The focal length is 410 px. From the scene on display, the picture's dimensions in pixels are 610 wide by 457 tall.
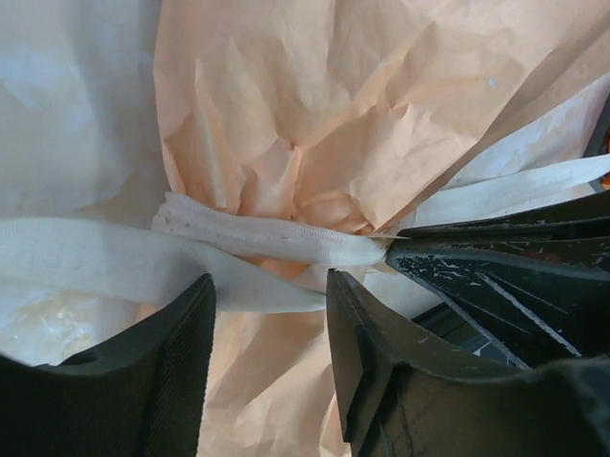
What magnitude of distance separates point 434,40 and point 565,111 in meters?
0.31

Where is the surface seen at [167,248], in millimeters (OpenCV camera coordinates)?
(-47, 7, 136)

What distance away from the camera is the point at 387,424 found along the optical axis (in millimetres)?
75

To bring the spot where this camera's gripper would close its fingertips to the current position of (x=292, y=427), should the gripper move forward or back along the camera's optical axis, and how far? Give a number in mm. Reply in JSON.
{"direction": "forward", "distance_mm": 26}

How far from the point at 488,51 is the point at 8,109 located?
15.4cm

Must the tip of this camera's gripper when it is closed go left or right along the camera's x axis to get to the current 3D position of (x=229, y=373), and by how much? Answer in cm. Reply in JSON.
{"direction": "left", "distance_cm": 2.1}

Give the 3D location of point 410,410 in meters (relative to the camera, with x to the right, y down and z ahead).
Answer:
(0.016, 0.027, 0.063)

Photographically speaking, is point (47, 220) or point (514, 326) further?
point (514, 326)

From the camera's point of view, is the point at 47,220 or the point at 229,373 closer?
the point at 47,220

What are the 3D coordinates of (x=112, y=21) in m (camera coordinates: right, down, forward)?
(-0.072, -0.078, 0.148)

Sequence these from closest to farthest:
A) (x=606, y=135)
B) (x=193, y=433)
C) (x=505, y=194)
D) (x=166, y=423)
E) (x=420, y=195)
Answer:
(x=166, y=423) < (x=193, y=433) < (x=420, y=195) < (x=505, y=194) < (x=606, y=135)

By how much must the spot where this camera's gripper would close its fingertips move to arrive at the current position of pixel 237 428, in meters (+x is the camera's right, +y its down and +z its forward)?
(-0.017, 0.064, 0.020)

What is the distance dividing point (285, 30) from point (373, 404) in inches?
3.79

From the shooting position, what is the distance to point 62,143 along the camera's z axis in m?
0.15

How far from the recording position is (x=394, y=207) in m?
0.15

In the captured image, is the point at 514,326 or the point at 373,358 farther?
the point at 514,326

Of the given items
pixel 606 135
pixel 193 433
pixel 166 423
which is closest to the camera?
pixel 166 423

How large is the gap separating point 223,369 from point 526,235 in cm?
13.1

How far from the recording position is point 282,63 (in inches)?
4.66

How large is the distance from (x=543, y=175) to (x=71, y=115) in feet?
1.12

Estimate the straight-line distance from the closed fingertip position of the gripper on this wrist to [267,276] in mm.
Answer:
4

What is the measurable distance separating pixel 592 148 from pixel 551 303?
294mm

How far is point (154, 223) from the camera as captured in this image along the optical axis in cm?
13.9

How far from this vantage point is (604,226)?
0.485ft

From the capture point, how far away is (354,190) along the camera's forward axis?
0.484 ft

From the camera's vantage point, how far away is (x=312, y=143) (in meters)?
0.15

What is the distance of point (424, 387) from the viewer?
0.186 ft
